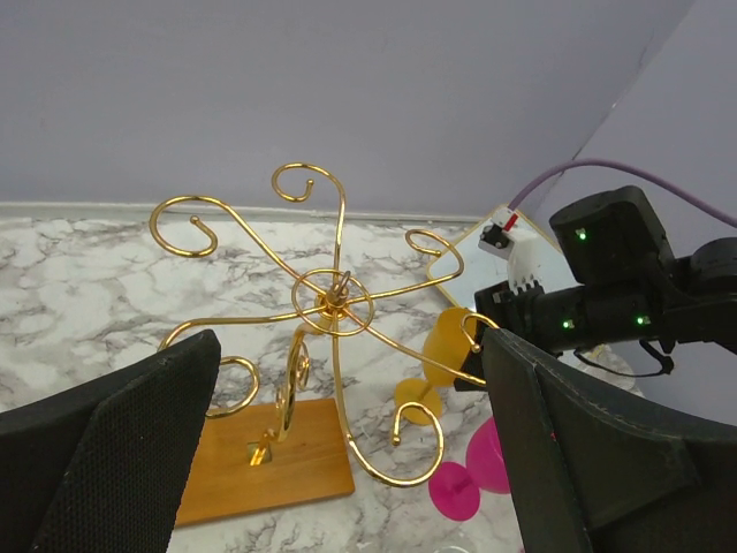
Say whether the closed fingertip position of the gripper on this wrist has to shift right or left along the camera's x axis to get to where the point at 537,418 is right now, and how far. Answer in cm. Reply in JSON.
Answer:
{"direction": "right", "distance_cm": 4.5}

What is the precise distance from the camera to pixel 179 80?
598 mm

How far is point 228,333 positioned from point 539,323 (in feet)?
1.357

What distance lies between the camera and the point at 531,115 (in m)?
0.860

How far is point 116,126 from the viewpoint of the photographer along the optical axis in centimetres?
61.8

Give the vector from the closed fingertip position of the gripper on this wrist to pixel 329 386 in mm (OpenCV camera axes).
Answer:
(-52, 125, 476)

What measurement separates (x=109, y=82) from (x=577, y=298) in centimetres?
61.0

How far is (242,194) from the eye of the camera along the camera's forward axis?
782 mm

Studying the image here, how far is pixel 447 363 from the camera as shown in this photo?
1.775ft

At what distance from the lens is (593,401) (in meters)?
0.085

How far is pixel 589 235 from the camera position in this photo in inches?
13.87

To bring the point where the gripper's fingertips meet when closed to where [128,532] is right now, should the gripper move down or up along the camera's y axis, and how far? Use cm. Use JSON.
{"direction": "down", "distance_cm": 3.4}

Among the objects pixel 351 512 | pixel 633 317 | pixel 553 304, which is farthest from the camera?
pixel 351 512

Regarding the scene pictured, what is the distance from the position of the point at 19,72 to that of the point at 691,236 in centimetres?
104.4

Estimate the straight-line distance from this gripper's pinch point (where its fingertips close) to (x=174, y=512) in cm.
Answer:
6.9

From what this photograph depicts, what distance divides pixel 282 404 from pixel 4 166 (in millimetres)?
537

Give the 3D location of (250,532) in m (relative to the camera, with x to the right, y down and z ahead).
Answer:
(-0.131, 0.267, 0.478)

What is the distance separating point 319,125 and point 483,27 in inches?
11.43

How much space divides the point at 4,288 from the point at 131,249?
158mm

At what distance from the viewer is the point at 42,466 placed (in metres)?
0.069

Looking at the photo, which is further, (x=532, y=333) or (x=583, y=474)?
(x=532, y=333)

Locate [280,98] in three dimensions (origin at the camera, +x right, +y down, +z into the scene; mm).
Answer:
(-137, -273, 666)

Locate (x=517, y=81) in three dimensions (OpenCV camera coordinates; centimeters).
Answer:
(25.3, -35.2, 78.4)

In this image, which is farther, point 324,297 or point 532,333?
point 532,333

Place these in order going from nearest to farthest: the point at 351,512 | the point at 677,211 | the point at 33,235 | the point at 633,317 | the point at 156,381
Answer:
the point at 156,381
the point at 633,317
the point at 351,512
the point at 33,235
the point at 677,211

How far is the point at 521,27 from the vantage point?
2.303 ft

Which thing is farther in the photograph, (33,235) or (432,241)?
(432,241)
